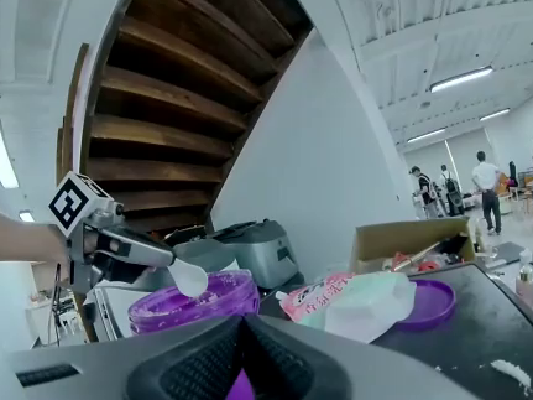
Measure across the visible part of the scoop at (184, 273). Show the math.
Physical span ≈ 6.1 cm
Opposite edges: (174, 263), (204, 292)
Span in pixels = √((204 − 174)² + (292 − 263)²) = 42 px
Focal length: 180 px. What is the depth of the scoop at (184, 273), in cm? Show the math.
Distance from the camera = focal length × physical span / span in pixels = 180 × 6.1 / 42 = 26.1 cm
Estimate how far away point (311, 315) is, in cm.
30.9
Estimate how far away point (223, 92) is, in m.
1.20
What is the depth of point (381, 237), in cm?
76.5
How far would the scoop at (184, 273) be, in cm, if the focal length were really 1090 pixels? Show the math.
Distance from the camera = focal length × physical span / span in pixels = 1090 × 6.1 / 42 = 158.3 cm
